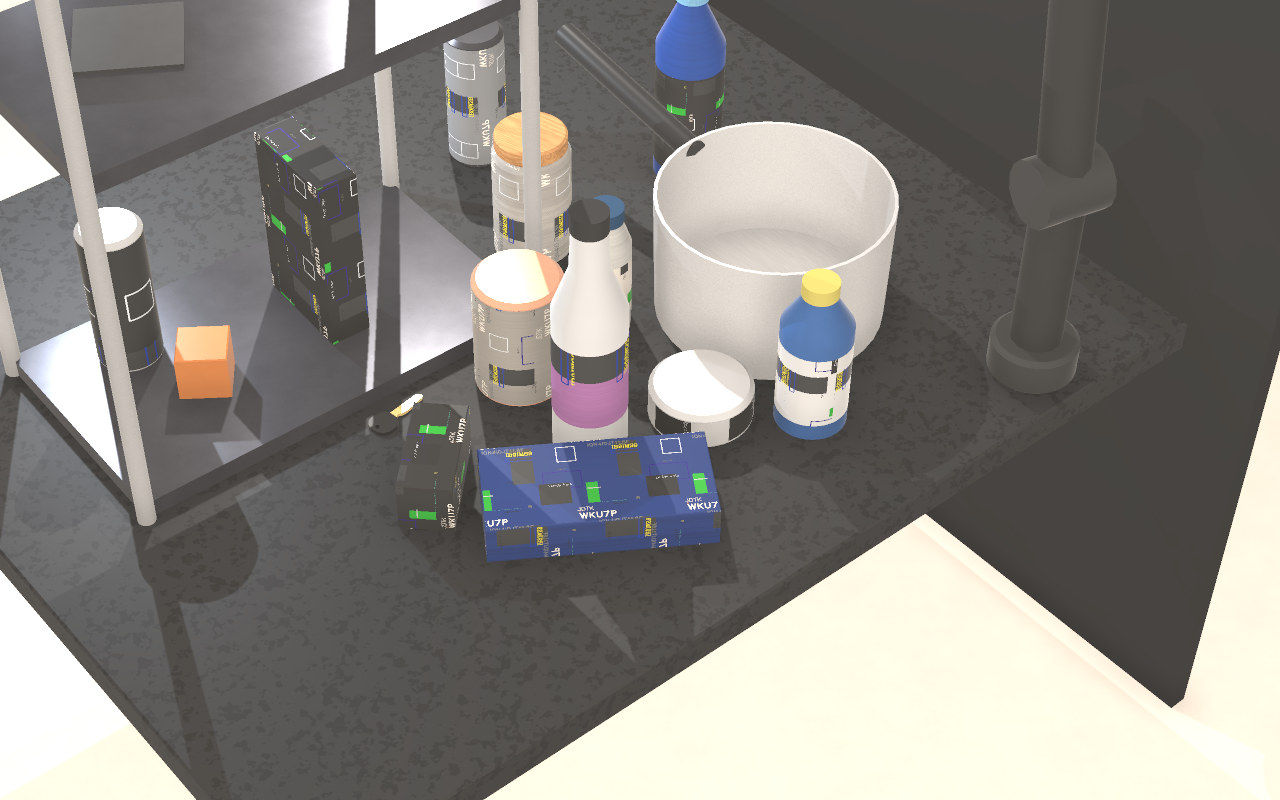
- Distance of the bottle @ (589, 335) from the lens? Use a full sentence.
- The range from the camera to the bottle @ (589, 335) is 5.7ft.
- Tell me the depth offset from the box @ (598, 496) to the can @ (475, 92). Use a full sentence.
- Along the optical axis, the can @ (475, 92) is offset behind the box @ (598, 496) by 0.9ft.
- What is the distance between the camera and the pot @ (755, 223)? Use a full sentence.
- From where the picture was taken, the pot @ (755, 223) is about 6.6ft away.
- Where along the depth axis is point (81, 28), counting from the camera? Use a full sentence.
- From the lens, point (81, 28) is about 5.5ft away.
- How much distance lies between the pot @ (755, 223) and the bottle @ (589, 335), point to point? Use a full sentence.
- The pot @ (755, 223) and the bottle @ (589, 335) sit about 1.1ft from each other.
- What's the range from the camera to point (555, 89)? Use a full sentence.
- Point (555, 89) has a depth from the camera of 7.1ft.
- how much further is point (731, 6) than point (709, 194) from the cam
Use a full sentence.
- Along the optical axis, point (731, 6) is offset behind point (709, 194) by 1.6ft.
